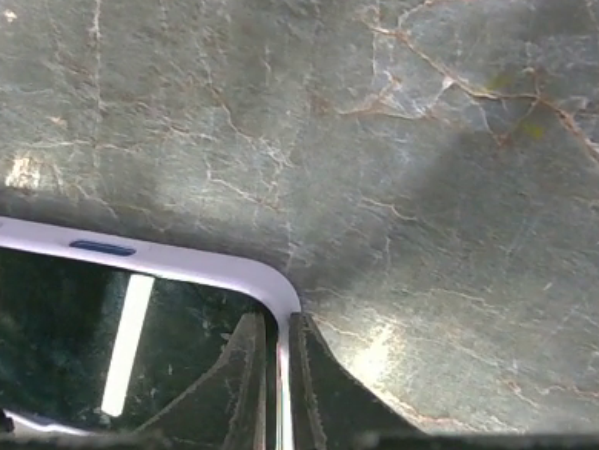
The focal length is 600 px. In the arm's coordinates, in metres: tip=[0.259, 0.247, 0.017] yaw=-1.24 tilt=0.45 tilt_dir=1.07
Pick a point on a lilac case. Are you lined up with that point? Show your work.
Lilac case: at (251, 278)
Spot straight below the gripper: (290, 305)
Gap right in the picture ≈ -0.008 m
Gap up in the picture ≈ 0.010 m
Picture right, in the arm's axes = (cos(yaw), sin(yaw)) = (cos(-1.24), sin(-1.24)) = (0.325, -0.946)
Picture up, in the arm's axes = (-sin(yaw), cos(yaw)) = (0.946, 0.325)
Move = gap right * picture right + gap up * picture up = -0.008 * (0.325, -0.946) + 0.010 * (0.946, 0.325) = (0.007, 0.011) m
New position = tip + move = (0.259, 0.247) + (0.007, 0.011) = (0.266, 0.258) m
Length of the move = sqrt(0.007^2 + 0.011^2) = 0.013 m
Lined up (within 0.02 m)? 0.013 < 0.02, so yes
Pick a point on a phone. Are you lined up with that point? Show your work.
Phone: at (72, 329)
Spot straight below the gripper: (290, 305)
Gap right in the picture ≈ -0.062 m
Gap up in the picture ≈ -0.016 m
Picture right, in the arm's axes = (cos(yaw), sin(yaw)) = (cos(-1.24), sin(-1.24)) = (0.325, -0.946)
Picture up, in the arm's axes = (-sin(yaw), cos(yaw)) = (0.946, 0.325)
Move = gap right * picture right + gap up * picture up = -0.062 * (0.325, -0.946) + (-0.016) * (0.946, 0.325) = (-0.035, 0.053) m
New position = tip + move = (0.259, 0.247) + (-0.035, 0.053) = (0.224, 0.300) m
Length of the move = sqrt((-0.035)^2 + 0.053^2) = 0.064 m
Lined up (within 0.02 m)? 0.064 >= 0.02, so no
